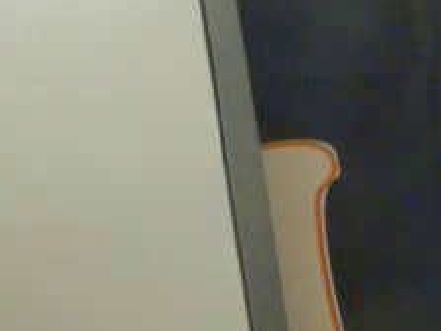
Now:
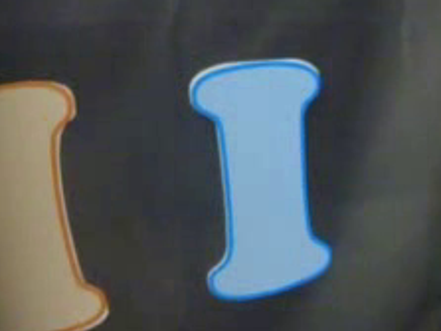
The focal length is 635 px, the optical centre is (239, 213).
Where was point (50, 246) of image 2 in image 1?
[317, 312]
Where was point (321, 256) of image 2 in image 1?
out of view
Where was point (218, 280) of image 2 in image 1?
out of view
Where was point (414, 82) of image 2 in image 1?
out of view
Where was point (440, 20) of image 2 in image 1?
out of view
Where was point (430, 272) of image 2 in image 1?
out of view
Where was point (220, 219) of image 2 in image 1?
out of view
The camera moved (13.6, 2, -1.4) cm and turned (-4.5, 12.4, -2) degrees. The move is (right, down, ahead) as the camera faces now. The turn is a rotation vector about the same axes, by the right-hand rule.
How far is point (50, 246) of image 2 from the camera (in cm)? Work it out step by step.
Same point in image 1: (317, 312)
Lens distortion: too large to triangulate
Depth ≈ 65.2 cm
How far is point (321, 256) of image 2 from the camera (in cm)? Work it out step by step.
Same point in image 1: out of view, so can't triangulate
Depth ≈ 76.7 cm
